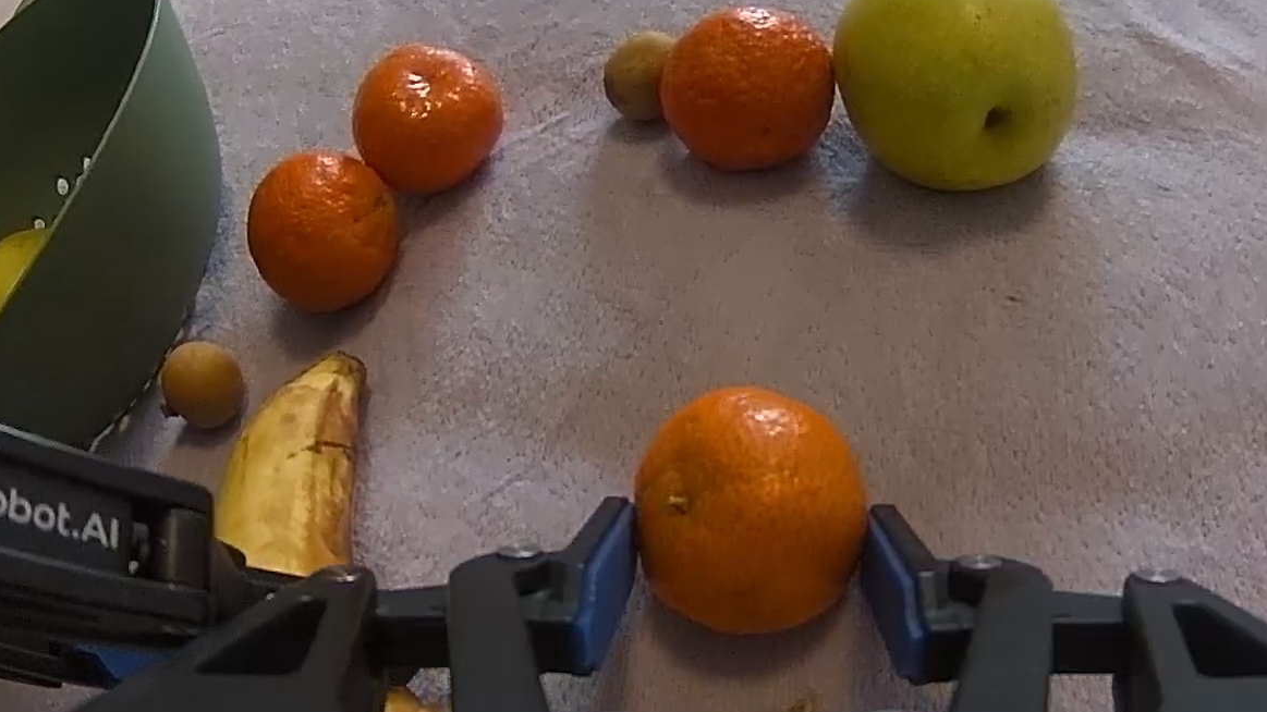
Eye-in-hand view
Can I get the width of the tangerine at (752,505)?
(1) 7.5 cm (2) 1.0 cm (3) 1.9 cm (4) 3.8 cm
(4)
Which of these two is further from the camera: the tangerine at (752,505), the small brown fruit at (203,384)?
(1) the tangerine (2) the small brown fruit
(2)
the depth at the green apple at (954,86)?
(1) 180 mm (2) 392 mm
(1)
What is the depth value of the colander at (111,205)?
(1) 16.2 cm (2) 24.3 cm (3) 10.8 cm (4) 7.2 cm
(1)
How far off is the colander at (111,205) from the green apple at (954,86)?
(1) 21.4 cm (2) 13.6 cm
(1)
